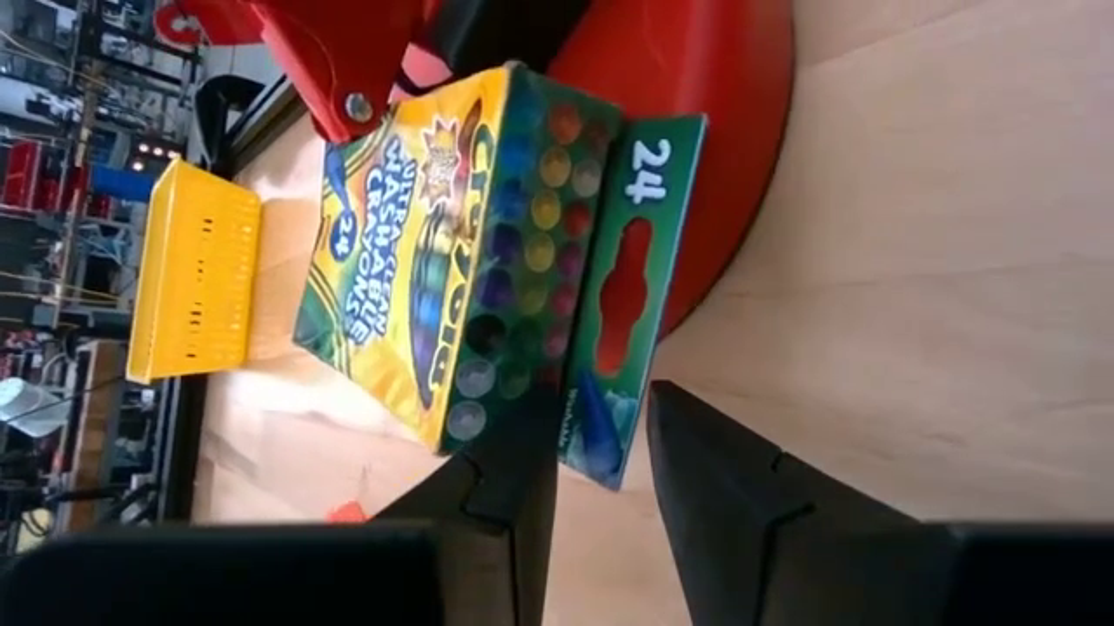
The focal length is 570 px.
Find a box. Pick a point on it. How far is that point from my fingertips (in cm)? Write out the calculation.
Where the fingertips would meet: pixel (609, 406), depth ≈ 10.9 cm
Box: pixel (462, 192), depth ≈ 11.2 cm
Ahead = object depth − fingertip depth = 11.2 − 10.9 = 0.3 cm
Right of the fingertips ≈ -2.9 cm
Down from the fingertips ≈ -4.2 cm
Straight-line distance = √(ahead² + right² + down²) = √(0.3² + (-2.9)² + (-4.2)²) = 5.1 cm
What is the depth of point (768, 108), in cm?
11.8
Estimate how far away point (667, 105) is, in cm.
11.1
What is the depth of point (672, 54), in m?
0.112
